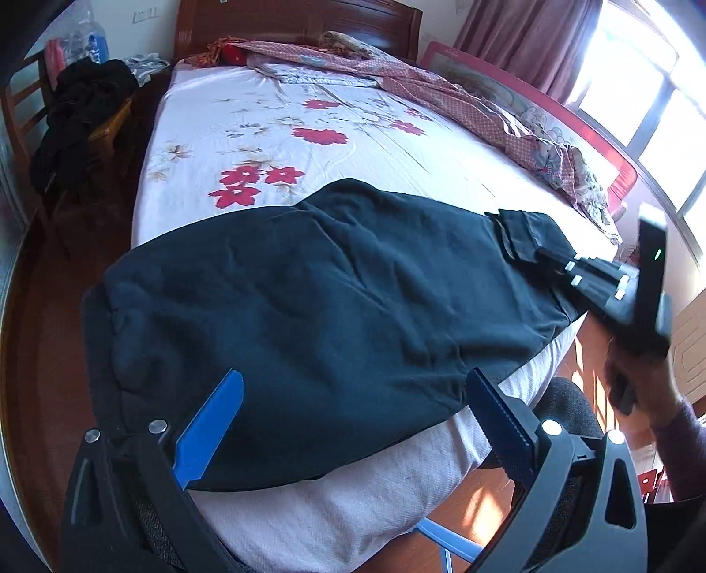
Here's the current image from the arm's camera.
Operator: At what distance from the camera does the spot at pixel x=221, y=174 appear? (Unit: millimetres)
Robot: 306
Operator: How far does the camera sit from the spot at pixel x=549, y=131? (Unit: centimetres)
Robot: 105.1
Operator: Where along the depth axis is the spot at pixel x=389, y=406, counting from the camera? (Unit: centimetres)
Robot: 17.2
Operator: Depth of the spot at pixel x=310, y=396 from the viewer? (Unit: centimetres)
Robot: 16.0
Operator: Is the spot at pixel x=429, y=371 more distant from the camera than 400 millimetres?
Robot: No
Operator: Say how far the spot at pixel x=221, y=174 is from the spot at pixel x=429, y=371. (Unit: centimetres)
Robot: 34.0
